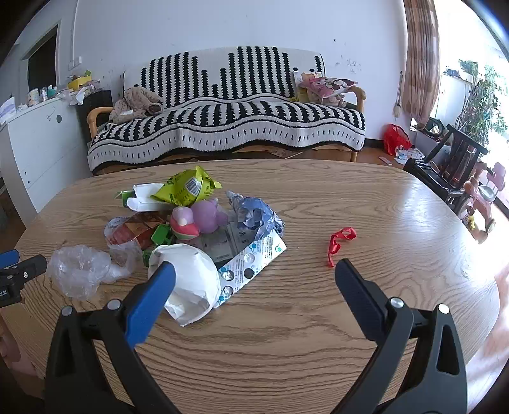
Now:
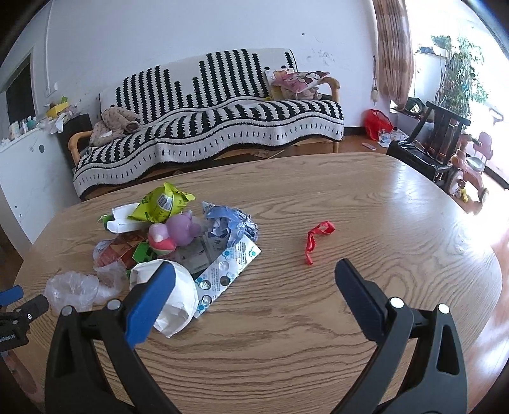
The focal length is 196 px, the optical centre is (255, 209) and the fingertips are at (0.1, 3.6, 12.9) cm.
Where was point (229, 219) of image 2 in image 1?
[264, 212]
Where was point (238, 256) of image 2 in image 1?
[264, 250]
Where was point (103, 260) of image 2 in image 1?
[116, 237]
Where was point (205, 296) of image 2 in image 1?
[227, 286]
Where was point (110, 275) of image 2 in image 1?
[124, 254]
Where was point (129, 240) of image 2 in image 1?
[147, 220]
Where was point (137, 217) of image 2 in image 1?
[160, 198]
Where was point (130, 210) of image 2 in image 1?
[153, 190]
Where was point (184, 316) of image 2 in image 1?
[204, 305]
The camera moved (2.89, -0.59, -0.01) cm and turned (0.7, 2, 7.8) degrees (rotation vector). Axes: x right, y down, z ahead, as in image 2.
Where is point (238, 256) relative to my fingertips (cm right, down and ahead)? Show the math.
Match in image 1: (264, 250)
Lens distortion: small
Corrected for the turn = (264, 250) rotated by (-0.7, -2, -7.8) degrees = (263, 251)
Parallax in x = 263 - 238 = 25 px
Pixels from centre = 263 - 255 = 8 px
Depth = (focal length · move right - pixels from centre · move ahead) / parallax = (196 · 2.89 - 8 · (-0.01)) / 25 = (566.44 - (-0.08)) / 25 = 566.52 / 25 = 22.7 cm
Right of the camera ≈ -2.1 cm
Down from the camera ≈ 5.6 cm
Offset = (right, down, depth) - fingertips = (-2.1, 5.6, 22.7) - (0.1, 3.6, 12.9) = (-2.2, 2.0, 9.8) cm
Would the fingertips close on that exact spot? no
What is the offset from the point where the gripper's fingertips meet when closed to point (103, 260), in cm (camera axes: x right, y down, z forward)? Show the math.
Match in image 1: (116, 237)
Lens distortion: too large to triangulate
Depth ≈ 22.8 cm
Right of the camera ≈ -23.7 cm
Down from the camera ≈ 7.9 cm
Offset = (right, down, depth) - fingertips = (-23.7, 7.9, 22.8) - (0.1, 3.6, 12.9) = (-23.8, 4.3, 9.9) cm
Would the fingertips close on that exact spot? no
